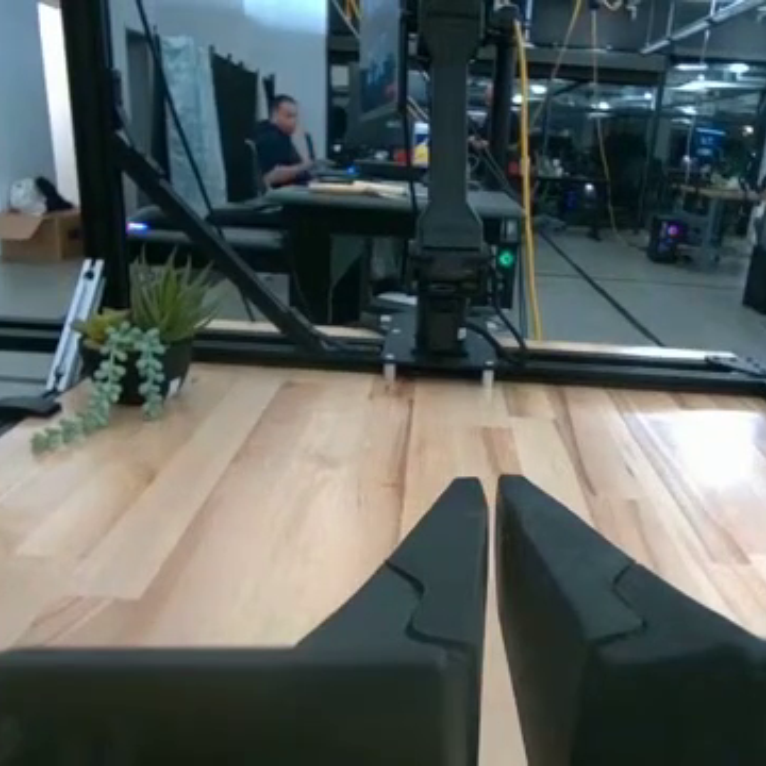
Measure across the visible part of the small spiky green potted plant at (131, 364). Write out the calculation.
Physical span ~ 9.1 cm
Edge pixels: (82, 341), (178, 387)
Span in pixels = sqrt((178 - 82)**2 + (387 - 341)**2) = 106 px
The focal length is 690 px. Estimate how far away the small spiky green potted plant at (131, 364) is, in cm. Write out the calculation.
Depth = focal length * physical span / span in pixels = 690 * 9.1 / 106 = 59.2 cm
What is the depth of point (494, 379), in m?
0.771
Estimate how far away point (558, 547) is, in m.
0.078
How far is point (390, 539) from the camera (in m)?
0.451
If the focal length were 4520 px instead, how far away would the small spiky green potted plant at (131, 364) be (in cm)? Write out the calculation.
Depth = focal length * physical span / span in pixels = 4520 * 9.1 / 106 = 388.0 cm
